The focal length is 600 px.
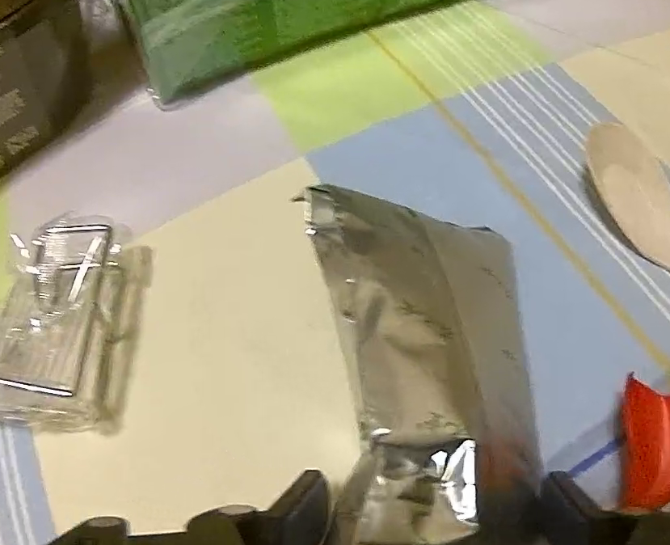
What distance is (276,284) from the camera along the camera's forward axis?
224 millimetres

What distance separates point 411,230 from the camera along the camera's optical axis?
165 mm

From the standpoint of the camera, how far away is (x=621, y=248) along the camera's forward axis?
0.706 ft

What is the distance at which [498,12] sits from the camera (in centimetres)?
32.1

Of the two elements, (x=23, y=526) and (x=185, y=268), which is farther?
(x=185, y=268)

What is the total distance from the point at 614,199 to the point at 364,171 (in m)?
0.103

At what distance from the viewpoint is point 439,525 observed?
109 mm

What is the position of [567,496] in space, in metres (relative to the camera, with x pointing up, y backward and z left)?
(-0.046, -0.111, -0.047)

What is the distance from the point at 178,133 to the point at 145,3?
0.066 metres

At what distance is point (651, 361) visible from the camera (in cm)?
18.6

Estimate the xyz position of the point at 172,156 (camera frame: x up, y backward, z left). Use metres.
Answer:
(0.055, -0.274, 0.077)

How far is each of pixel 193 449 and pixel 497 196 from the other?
15.1cm

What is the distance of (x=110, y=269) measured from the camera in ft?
0.747

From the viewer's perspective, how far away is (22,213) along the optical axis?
268mm

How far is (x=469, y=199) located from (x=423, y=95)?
0.071 m

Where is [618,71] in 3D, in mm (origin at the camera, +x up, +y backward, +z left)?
(110, -282, -144)

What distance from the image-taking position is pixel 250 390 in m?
0.199

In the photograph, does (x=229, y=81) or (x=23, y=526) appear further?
(x=229, y=81)

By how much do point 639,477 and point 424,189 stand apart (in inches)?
5.51

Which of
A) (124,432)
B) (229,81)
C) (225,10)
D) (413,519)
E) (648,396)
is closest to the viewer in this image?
(413,519)

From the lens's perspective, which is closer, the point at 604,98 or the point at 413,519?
the point at 413,519

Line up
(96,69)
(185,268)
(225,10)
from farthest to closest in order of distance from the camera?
(96,69) > (225,10) > (185,268)
